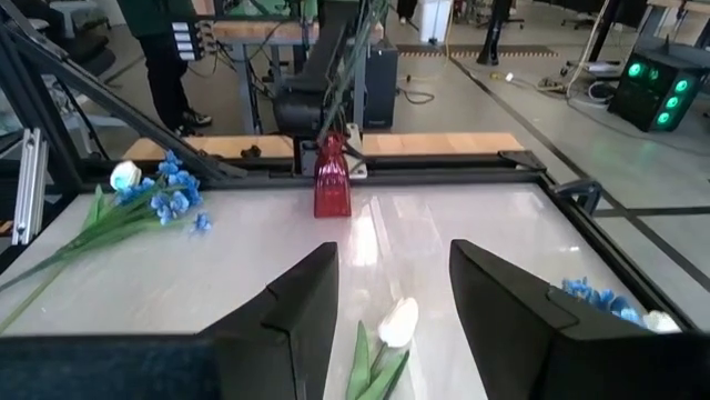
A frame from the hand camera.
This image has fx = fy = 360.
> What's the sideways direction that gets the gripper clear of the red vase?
right
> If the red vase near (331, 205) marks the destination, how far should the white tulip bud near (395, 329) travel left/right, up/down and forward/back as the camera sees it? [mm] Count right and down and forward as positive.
[-72, -116, 160]
